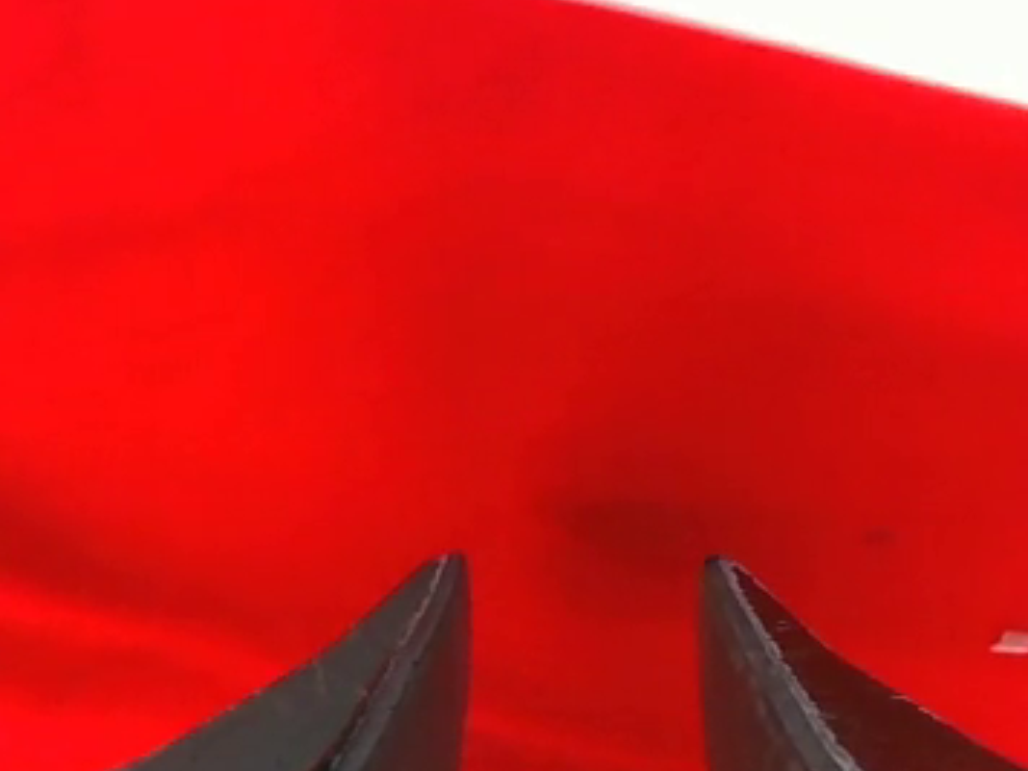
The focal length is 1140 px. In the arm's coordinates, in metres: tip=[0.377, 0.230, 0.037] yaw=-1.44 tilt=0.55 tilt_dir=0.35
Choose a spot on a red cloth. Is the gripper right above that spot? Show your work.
Red cloth: at (140, 275)
Where the gripper would land: (596, 531)
Error right in the image ≈ -0.064 m
Error up in the image ≈ 0.037 m
Image right, in the arm's axes = (cos(yaw), sin(yaw)) = (cos(-1.44), sin(-1.44)) = (0.130, -0.991)
Image up, in the arm's axes = (-sin(yaw), cos(yaw)) = (0.991, 0.130)
Move = error right * image right + error up * image up = -0.064 * (0.130, -0.991) + 0.037 * (0.991, 0.130) = (0.028, 0.068) m
Goal = tip + move = (0.377, 0.230) + (0.028, 0.068) = (0.405, 0.298) m
Length of the move = sqrt(0.028^2 + 0.068^2) = 0.074 m
Lined up (within 0.02 m)? 0.074 >= 0.02, so no
